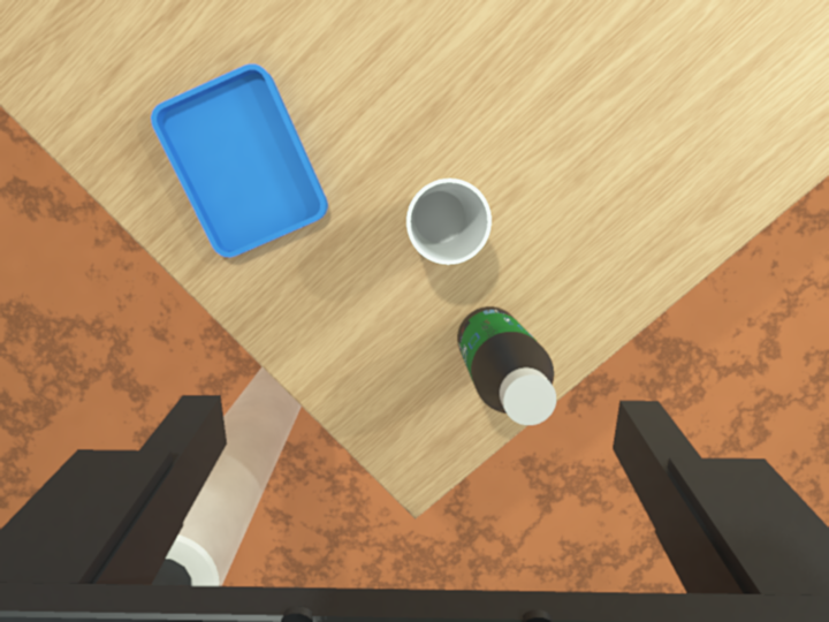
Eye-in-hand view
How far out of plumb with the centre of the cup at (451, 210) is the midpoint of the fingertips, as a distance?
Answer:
5 cm
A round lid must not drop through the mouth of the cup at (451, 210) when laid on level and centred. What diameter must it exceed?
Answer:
5 cm
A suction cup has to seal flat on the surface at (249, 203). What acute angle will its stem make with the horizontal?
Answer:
90 degrees
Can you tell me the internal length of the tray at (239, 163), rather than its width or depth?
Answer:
11 cm
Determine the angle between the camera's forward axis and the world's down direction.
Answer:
12 degrees
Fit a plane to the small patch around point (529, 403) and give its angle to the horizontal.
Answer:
0 degrees
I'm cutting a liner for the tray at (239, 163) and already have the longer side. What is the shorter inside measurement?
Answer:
8 cm
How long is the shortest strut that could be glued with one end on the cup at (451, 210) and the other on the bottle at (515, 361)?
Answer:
5 cm
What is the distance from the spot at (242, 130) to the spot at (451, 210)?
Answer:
17 cm
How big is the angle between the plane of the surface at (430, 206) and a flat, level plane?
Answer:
0 degrees
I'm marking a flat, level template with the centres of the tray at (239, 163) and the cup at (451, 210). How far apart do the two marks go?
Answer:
15 cm
